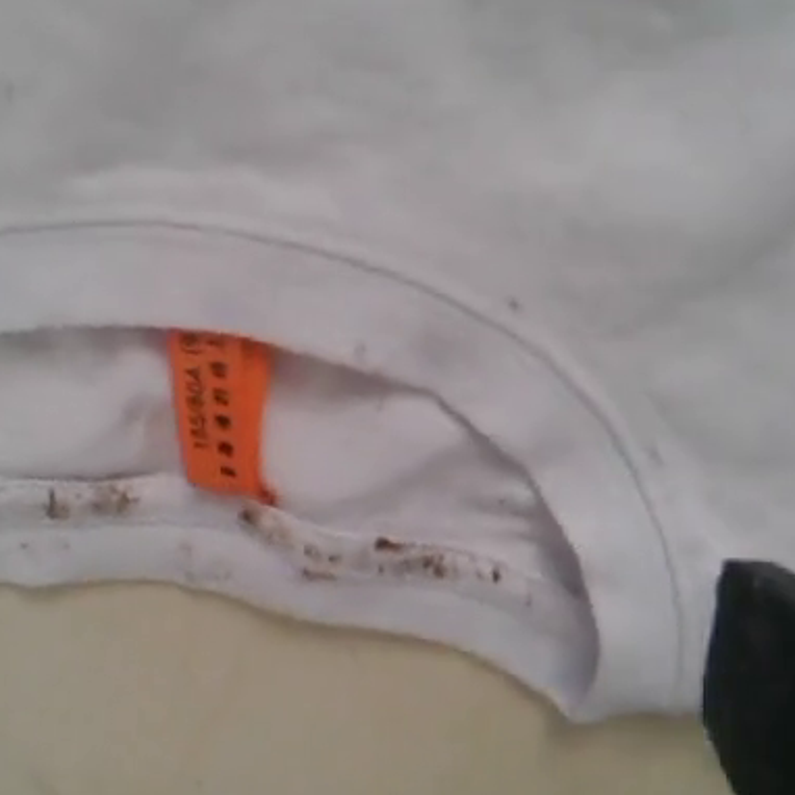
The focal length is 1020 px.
Prompt: Please check if the fingers are aligned to the tag at [223, 415] within 30 millimetres.
Response: Yes.

Prompt: Along the approach direction, how far must the gripper still advance to reach the tag at [223, 415]? I need it in mm. Roughly is fine.
Response: That'd be 70 millimetres.

